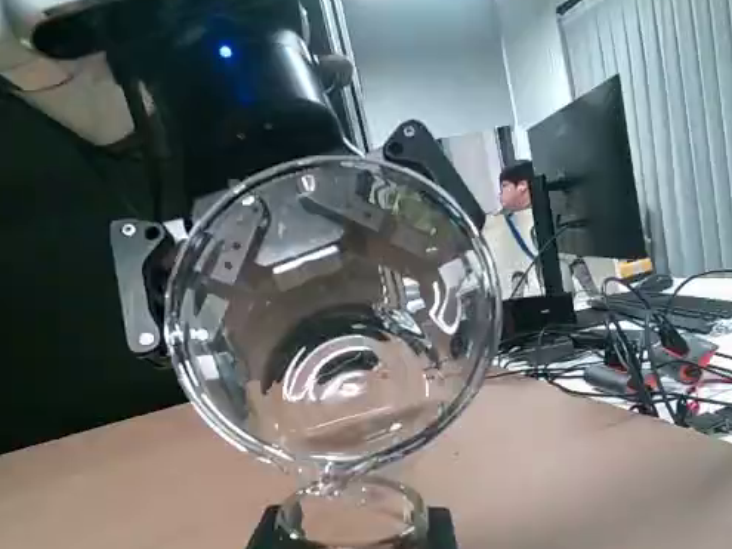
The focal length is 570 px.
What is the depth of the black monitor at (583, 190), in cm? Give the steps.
Actual size ≈ 30.9 cm
Endpoints: (570, 104), (594, 254)
Apparent size = √((594 − 570)² + (254 − 104)²) = 152 px
Distance from the camera = focal length × actual size ÷ apparent size = 570 × 30.9 ÷ 152 = 115.9 cm
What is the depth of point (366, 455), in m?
0.18
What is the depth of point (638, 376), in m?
0.71
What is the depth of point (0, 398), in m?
1.21
